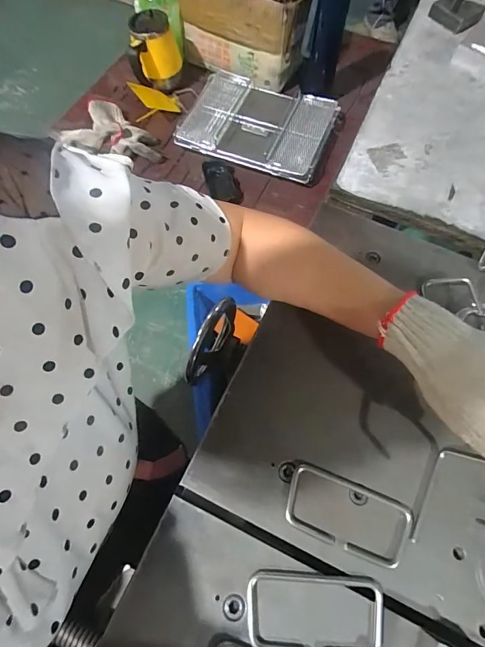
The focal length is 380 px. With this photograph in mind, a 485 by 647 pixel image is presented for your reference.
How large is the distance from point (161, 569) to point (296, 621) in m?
0.112

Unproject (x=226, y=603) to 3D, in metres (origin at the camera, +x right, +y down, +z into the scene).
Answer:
(-0.012, 0.221, 0.301)

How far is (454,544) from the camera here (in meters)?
0.318

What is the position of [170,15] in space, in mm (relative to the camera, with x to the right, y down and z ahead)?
(-171, -732, 890)

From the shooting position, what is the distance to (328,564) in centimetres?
30.9

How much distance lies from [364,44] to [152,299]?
99.3 centimetres

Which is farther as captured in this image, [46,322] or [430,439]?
[430,439]

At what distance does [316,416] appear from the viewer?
0.358m

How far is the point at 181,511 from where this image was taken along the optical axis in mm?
323

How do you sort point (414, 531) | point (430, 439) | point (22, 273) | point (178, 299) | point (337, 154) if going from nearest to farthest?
point (22, 273)
point (414, 531)
point (430, 439)
point (337, 154)
point (178, 299)

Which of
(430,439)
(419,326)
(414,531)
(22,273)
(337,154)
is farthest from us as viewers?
(337,154)

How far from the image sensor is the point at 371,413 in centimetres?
36.0

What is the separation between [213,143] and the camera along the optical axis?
79.4 cm

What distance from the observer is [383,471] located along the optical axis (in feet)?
1.105

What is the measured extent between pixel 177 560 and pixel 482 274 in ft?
1.384

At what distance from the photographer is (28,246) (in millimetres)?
217

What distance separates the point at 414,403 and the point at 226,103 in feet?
2.614

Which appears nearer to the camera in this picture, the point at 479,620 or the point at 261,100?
the point at 479,620

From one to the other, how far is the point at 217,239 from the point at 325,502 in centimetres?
25.7

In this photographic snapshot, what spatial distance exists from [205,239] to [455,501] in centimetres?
32.1

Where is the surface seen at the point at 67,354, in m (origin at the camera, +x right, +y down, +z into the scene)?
(-0.118, 0.021, 0.256)

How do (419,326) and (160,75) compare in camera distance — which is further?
(160,75)

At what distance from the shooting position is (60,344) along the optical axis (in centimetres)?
24.9
